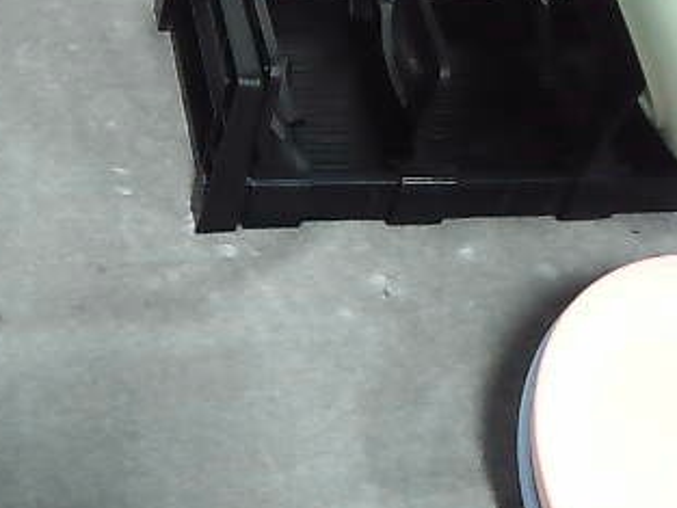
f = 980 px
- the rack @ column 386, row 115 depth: 41.7 centimetres
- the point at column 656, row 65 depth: 34.7 centimetres
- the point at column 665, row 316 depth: 39.6 centimetres
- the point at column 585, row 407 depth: 36.5 centimetres
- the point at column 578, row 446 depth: 35.4 centimetres
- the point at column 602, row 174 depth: 41.6 centimetres
